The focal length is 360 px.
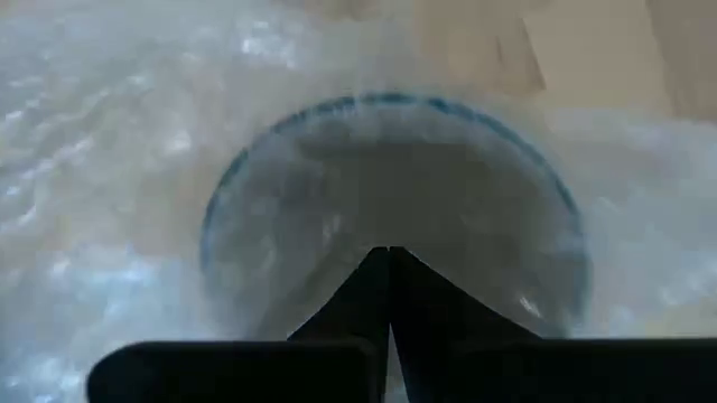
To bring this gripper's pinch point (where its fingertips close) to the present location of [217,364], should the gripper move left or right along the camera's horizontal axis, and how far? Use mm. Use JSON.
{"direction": "left", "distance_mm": 24}

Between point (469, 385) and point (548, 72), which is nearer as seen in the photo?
point (469, 385)

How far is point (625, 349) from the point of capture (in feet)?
0.114

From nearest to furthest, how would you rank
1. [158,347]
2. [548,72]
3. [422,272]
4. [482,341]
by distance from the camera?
[158,347]
[482,341]
[422,272]
[548,72]

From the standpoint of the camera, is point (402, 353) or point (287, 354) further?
point (402, 353)

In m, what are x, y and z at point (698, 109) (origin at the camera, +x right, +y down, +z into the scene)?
(0.144, -0.040, 0.153)

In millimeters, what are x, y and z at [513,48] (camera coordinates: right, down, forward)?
(65, -65, 153)

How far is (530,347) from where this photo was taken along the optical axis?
3.7 cm

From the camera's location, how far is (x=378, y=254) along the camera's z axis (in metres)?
0.099

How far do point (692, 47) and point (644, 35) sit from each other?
2.0 centimetres

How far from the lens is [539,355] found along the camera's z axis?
0.117 feet

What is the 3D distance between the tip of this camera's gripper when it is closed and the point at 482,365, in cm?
6.2

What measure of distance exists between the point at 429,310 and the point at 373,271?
21mm

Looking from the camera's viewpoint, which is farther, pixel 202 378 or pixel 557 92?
pixel 557 92

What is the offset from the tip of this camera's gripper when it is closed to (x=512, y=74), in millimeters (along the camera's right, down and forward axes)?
(55, -74, 45)

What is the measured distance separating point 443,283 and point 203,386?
2.20 inches

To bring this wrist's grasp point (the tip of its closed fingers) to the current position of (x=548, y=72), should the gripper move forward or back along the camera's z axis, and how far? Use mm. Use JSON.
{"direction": "forward", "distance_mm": 45}

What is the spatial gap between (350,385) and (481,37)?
0.155 meters

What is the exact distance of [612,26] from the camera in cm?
14.6

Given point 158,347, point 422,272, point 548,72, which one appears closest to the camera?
point 158,347

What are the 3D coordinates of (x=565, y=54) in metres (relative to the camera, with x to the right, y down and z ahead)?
(0.087, -0.063, 0.151)

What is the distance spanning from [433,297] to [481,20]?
0.128m

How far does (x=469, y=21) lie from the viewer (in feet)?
0.495

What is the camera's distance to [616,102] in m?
0.155

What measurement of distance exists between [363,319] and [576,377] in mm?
35

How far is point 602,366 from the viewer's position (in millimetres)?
35

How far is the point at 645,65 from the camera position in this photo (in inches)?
5.90
